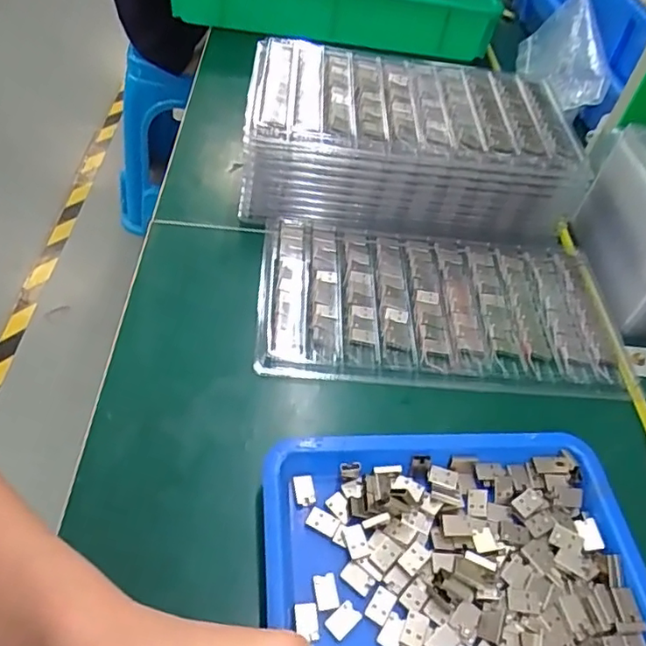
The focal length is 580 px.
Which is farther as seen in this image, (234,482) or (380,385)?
(380,385)

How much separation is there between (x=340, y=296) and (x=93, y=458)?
21.7 cm

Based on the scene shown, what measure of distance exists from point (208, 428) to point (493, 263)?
0.944ft

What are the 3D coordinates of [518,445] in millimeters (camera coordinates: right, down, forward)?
(128, 80, 379)

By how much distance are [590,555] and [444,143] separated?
0.32 m

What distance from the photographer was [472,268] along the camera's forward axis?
1.675ft

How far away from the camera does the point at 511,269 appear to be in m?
0.51

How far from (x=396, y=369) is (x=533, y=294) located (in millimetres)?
150

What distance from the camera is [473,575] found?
32.7 cm

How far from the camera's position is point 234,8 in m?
0.77

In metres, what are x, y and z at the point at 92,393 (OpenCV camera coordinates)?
(-0.563, 0.172, 1.417)

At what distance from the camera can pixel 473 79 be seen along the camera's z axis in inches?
22.46

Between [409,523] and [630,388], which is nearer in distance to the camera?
[409,523]

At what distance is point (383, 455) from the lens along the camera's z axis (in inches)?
14.41

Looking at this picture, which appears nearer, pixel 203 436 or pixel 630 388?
pixel 203 436

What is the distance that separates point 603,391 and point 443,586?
0.21m

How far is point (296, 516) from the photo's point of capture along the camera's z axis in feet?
1.14

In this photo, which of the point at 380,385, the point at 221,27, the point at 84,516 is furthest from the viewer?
the point at 221,27

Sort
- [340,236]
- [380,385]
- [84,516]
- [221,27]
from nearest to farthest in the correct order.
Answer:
1. [84,516]
2. [380,385]
3. [340,236]
4. [221,27]

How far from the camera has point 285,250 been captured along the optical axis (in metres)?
0.49

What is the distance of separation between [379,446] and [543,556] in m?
0.11

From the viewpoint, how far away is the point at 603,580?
0.33m

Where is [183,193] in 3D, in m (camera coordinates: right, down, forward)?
(-0.138, -0.129, 0.575)
